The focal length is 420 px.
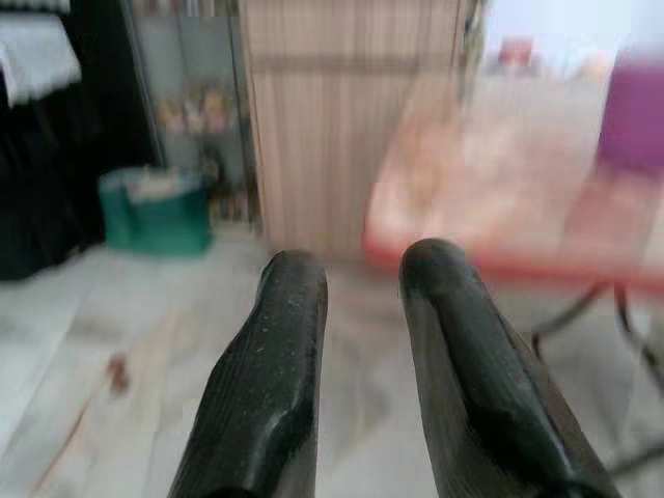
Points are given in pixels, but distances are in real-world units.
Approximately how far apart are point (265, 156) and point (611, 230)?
1.130m

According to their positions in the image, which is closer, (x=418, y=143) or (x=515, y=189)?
(x=515, y=189)

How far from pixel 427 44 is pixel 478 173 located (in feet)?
2.691

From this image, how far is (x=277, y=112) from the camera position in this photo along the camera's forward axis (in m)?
1.220

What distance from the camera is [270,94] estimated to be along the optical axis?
1.199 m

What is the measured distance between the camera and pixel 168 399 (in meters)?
1.048

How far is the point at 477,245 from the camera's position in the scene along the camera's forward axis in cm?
25.7

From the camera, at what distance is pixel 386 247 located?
0.848 ft

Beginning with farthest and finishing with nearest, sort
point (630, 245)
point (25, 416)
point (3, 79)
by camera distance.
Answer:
1. point (3, 79)
2. point (25, 416)
3. point (630, 245)

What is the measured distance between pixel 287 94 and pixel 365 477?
0.994 metres

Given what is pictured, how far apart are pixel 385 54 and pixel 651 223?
93.3 cm

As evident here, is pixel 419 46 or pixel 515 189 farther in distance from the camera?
pixel 419 46

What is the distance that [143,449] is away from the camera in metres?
0.926

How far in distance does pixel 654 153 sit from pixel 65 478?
1.131 meters

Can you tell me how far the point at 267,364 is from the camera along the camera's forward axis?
0.200ft

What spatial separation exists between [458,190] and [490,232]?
73 millimetres

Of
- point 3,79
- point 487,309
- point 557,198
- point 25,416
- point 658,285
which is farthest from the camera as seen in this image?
point 3,79

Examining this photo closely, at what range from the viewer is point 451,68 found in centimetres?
106.5

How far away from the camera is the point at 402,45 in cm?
106.0

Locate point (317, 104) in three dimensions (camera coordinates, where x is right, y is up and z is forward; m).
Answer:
(-0.044, 0.406, 1.182)

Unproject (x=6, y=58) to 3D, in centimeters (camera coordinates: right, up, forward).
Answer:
(-98.0, 56.6, 124.4)

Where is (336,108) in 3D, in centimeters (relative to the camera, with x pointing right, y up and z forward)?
(0.9, 39.2, 117.4)

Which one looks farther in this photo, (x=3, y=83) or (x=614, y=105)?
(x=3, y=83)
